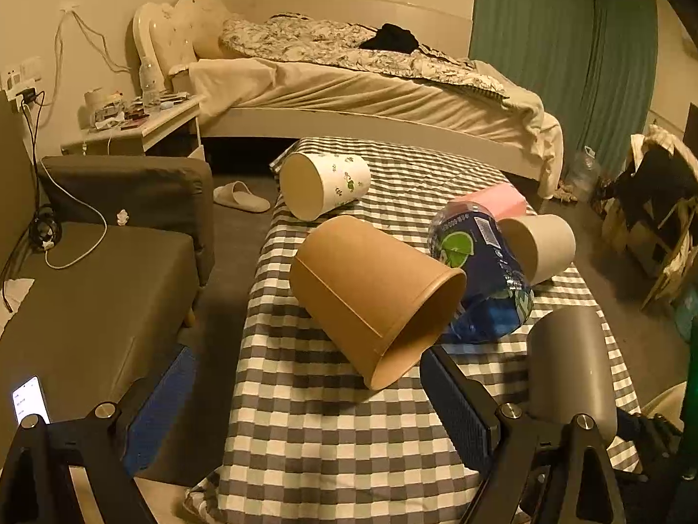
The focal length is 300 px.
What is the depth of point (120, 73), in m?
0.917
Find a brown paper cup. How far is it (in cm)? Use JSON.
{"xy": [379, 296], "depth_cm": 14.5}
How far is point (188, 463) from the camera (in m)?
0.485
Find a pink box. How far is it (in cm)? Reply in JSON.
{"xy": [498, 198], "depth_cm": 27.0}
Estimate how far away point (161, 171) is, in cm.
57.3
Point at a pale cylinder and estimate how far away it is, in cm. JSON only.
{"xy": [316, 183], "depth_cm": 27.4}
